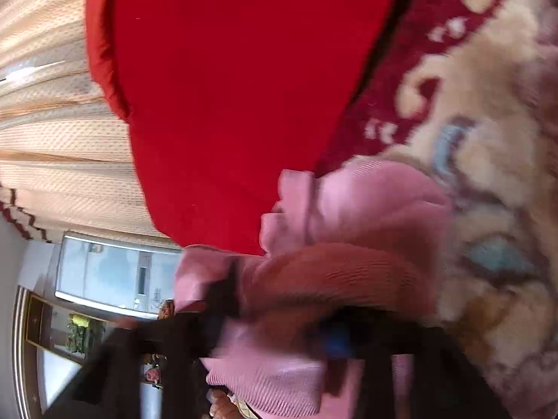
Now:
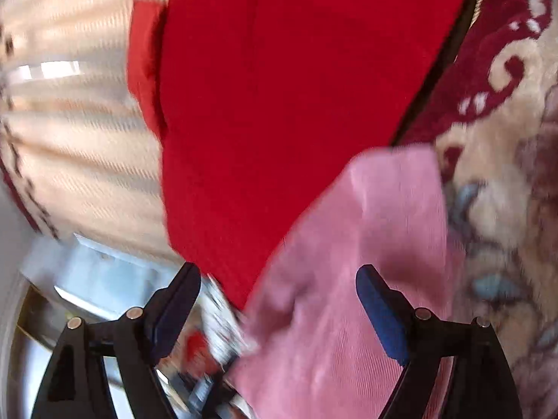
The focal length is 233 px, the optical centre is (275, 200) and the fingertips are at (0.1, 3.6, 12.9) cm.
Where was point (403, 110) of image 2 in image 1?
[366, 52]
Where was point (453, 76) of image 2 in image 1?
[421, 4]
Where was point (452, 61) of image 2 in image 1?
out of view
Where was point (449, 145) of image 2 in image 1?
[423, 79]
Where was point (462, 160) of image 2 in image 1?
[441, 95]
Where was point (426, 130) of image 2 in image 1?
[394, 67]
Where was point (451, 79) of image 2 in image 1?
[419, 8]
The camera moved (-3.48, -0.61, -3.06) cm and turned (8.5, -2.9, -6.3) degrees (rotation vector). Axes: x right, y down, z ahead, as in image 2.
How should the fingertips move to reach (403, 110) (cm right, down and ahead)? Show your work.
Same point in image 1: (366, 52)
Lens distortion: too large to triangulate
Depth by eye ≈ 23.1 cm
Right of the camera ≈ 15.3 cm
Down from the camera ≈ -10.6 cm
From the fingertips = (right, down, depth) - fingertips = (15.3, -10.6, 23.1) - (0.1, 3.6, 12.9) = (15.2, -14.2, 10.2) cm
If I closed now, would that point be between the fingertips? no
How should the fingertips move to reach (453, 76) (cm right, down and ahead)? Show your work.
Same point in image 1: (421, 4)
Lens distortion: too large to triangulate
Depth by eye ≈ 15.7 cm
Right of the camera ≈ 17.9 cm
Down from the camera ≈ -12.5 cm
From the fingertips = (right, down, depth) - fingertips = (17.9, -12.5, 15.7) - (0.1, 3.6, 12.9) = (17.8, -16.1, 2.8) cm
If I closed now, would that point be between the fingertips? no
